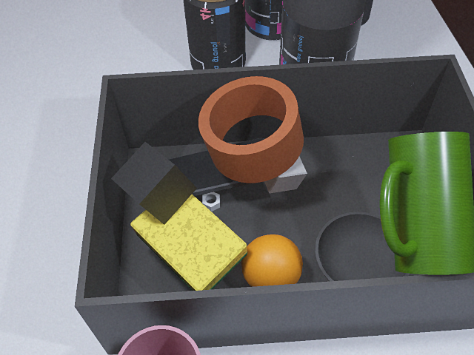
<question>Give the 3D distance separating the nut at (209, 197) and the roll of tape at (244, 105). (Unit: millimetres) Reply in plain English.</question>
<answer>Just about 117 mm.</answer>
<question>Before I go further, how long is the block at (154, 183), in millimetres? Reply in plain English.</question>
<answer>65 mm or so.</answer>
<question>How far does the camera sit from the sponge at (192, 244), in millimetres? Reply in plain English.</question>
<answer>Close to 493 mm.</answer>
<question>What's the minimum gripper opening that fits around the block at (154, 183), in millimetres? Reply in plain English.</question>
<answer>It measures about 47 mm.</answer>
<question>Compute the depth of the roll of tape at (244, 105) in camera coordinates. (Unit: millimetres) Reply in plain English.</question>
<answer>Approximately 556 mm.</answer>
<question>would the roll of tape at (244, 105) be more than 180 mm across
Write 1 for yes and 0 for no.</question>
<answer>0</answer>
